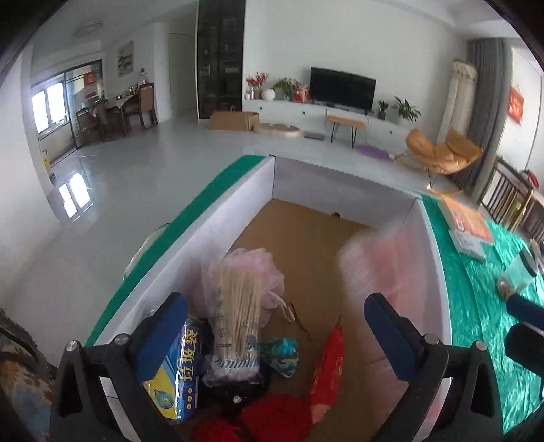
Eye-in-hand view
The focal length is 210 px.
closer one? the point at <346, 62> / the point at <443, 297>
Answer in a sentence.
The point at <443, 297> is nearer.
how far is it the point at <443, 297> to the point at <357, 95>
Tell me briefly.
Best guess: 9.5 feet.
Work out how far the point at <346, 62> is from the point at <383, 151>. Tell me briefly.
roughly 4.3 feet
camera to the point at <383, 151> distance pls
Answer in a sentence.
Its depth is about 7.5 feet.
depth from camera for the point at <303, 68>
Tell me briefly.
Close to 7.1 feet.
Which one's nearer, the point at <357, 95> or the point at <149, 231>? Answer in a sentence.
That would be the point at <149, 231>.
